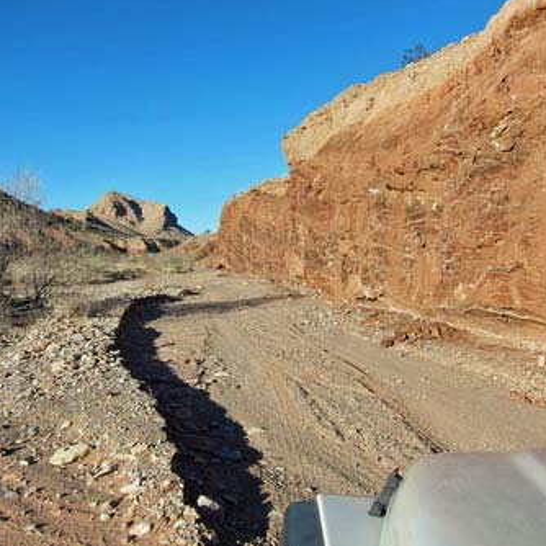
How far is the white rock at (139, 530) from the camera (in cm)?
319.1
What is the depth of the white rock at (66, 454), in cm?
431.2
